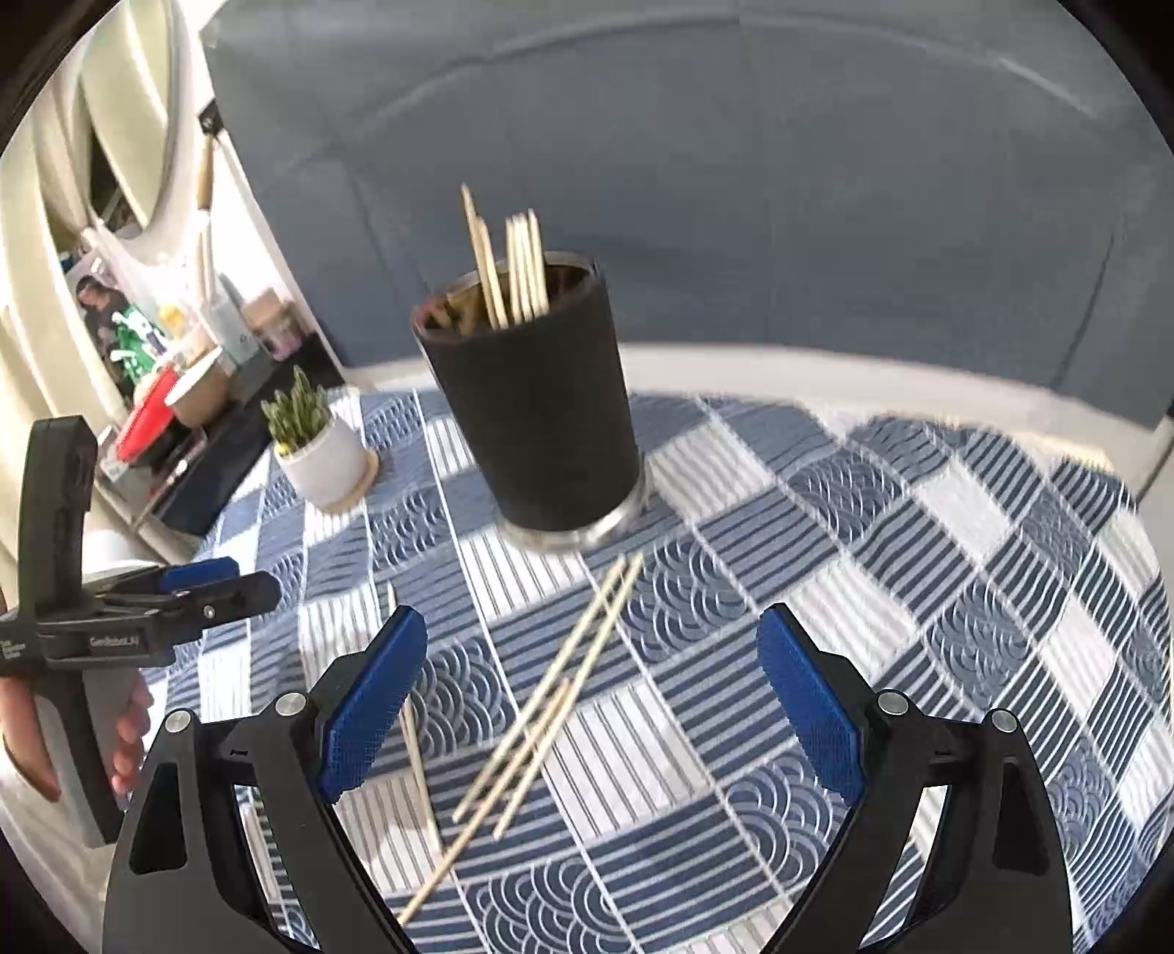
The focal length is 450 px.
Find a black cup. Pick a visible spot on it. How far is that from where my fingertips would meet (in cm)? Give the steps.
Where the fingertips would meet: pixel (588, 612), depth ≈ 12.9 cm
Black cup: pixel (539, 412), depth ≈ 22.6 cm
Forward = object depth - fingertip depth = 22.6 - 12.9 = 9.7 cm
Right of the fingertips ≈ -2.4 cm
Down from the fingertips ≈ -7.5 cm
Total distance = √(forward² + right² + down²) = √(9.7² + (-2.4)² + (-7.5)²) = 12.5 cm
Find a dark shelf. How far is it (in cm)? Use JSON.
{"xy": [232, 447], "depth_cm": 45.4}
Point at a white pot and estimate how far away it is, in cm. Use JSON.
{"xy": [321, 447], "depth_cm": 33.6}
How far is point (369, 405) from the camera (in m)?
0.483
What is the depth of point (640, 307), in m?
0.403
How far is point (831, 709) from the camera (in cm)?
6.8
